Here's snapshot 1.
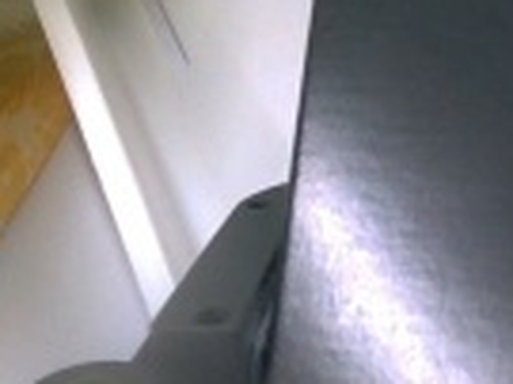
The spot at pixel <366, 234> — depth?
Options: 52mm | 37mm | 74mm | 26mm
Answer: 74mm
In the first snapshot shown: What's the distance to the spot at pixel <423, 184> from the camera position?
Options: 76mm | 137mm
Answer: 76mm
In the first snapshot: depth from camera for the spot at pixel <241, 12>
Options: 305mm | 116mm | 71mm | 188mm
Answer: 188mm
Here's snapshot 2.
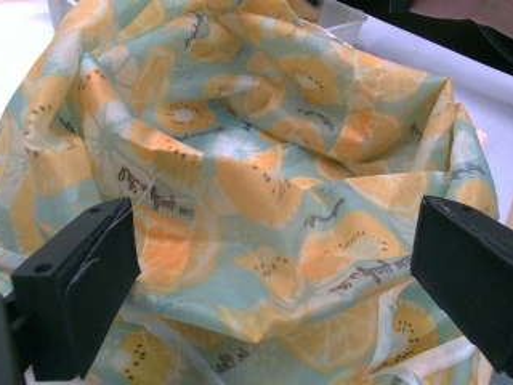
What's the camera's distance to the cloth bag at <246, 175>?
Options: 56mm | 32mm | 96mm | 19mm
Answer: 96mm
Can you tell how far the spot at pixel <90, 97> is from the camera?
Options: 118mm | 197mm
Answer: 118mm
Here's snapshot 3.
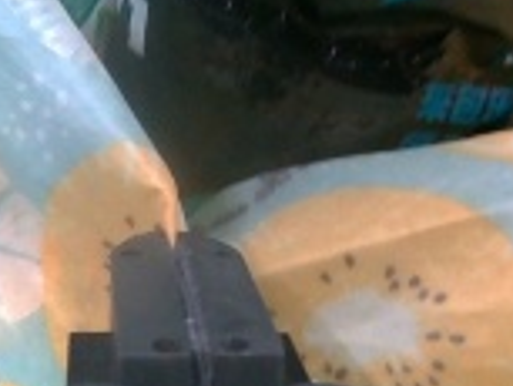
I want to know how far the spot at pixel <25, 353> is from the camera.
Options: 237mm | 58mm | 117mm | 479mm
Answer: 117mm
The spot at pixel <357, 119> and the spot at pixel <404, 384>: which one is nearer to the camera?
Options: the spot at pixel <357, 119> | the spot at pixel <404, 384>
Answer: the spot at pixel <404, 384>
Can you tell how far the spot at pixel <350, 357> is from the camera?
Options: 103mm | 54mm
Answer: 103mm
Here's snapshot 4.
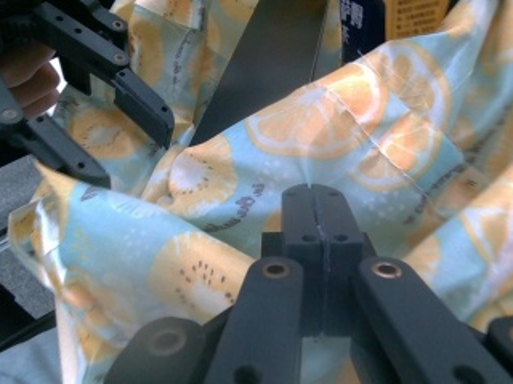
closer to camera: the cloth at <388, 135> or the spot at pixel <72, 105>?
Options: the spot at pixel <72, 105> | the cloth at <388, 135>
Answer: the cloth at <388, 135>
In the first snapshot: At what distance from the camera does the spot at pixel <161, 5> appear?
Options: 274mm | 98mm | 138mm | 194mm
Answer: 194mm
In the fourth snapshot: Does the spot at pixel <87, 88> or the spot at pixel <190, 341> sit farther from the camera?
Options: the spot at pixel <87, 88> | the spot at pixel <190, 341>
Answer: the spot at pixel <87, 88>
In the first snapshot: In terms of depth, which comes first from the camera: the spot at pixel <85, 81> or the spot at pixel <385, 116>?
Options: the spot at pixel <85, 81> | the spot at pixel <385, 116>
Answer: the spot at pixel <385, 116>
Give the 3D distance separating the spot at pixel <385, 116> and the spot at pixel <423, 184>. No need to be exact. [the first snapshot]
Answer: 9mm.
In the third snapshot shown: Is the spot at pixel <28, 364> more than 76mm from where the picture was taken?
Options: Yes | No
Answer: Yes
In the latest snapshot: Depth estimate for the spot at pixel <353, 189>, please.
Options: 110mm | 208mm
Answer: 110mm
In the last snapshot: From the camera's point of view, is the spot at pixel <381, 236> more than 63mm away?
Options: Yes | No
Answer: Yes
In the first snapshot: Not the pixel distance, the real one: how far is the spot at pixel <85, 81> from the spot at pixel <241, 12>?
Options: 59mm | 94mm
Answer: 59mm
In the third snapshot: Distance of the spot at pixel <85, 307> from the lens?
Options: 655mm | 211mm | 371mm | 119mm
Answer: 119mm
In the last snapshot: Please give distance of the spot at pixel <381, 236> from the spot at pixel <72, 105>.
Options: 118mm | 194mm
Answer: 194mm
